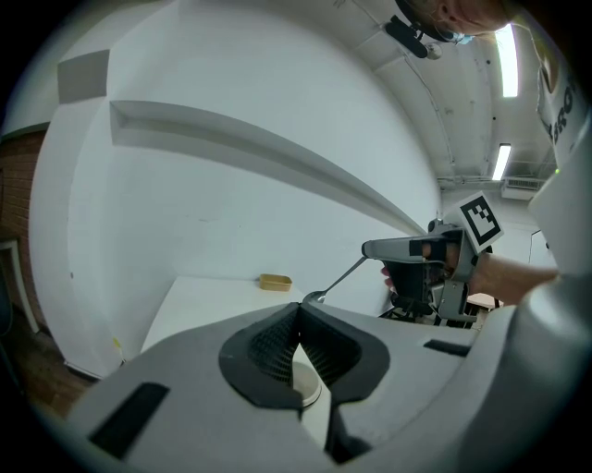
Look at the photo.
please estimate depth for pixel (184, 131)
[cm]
47.8 centimetres from the camera.
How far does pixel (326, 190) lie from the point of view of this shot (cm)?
Estimated at 94.6 centimetres.
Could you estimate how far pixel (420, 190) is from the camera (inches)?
66.7 inches, roughly.
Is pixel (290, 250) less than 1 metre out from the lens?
yes
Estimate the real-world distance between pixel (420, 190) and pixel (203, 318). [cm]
About 274.6 centimetres apart.
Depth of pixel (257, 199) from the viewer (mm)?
718 millimetres, roughly.
